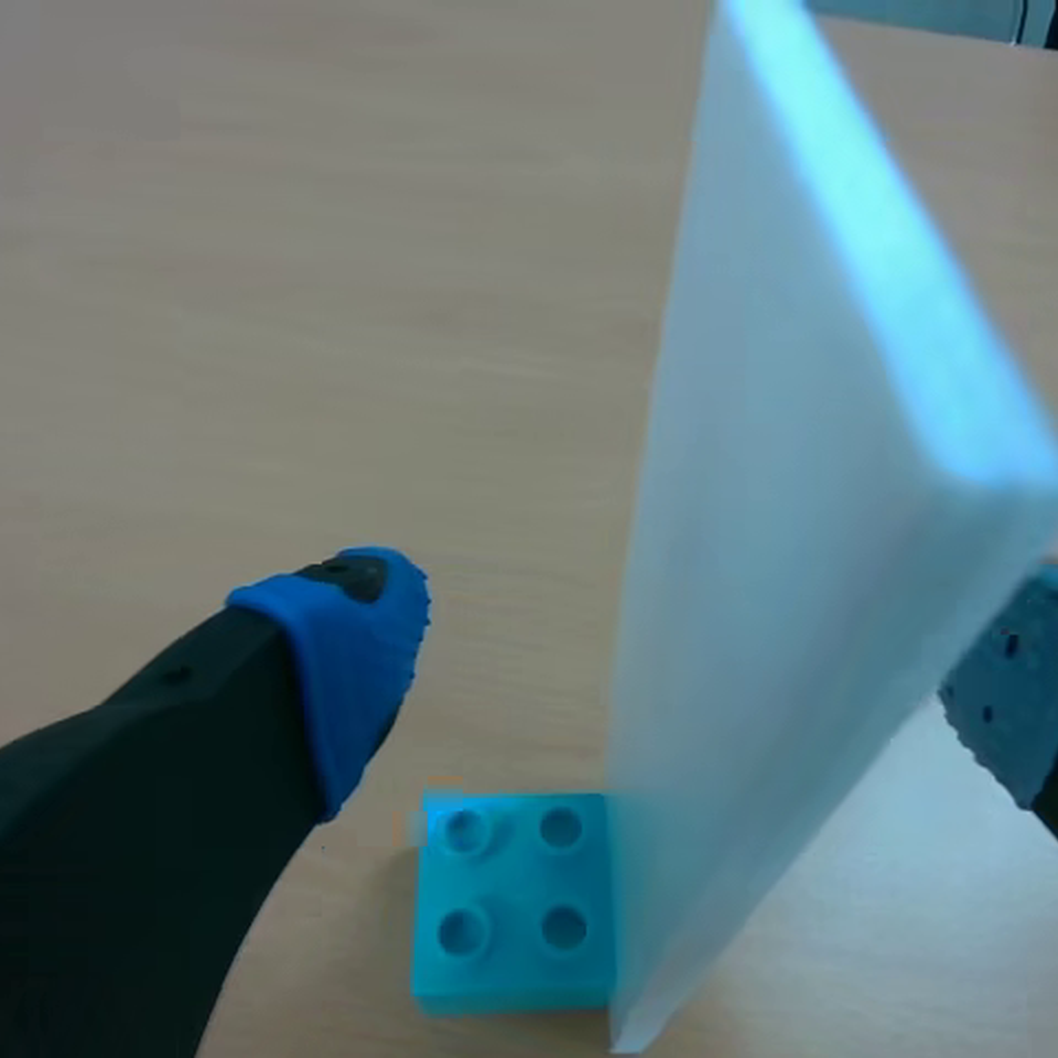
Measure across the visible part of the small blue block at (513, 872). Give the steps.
Actual span ≈ 3.4 cm
Edges: (513, 796), (513, 1010)
Span in pixels = 1010 - 796 = 214 px
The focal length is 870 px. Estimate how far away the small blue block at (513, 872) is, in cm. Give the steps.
Depth = focal length * actual span / span in pixels = 870 * 3.4 / 214 = 13.8 cm
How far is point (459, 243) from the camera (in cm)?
27.9
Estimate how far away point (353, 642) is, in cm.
10.3
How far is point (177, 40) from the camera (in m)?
0.34
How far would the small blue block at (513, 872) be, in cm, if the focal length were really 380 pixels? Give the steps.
Depth = focal length * actual span / span in pixels = 380 * 3.4 / 214 = 6.0 cm
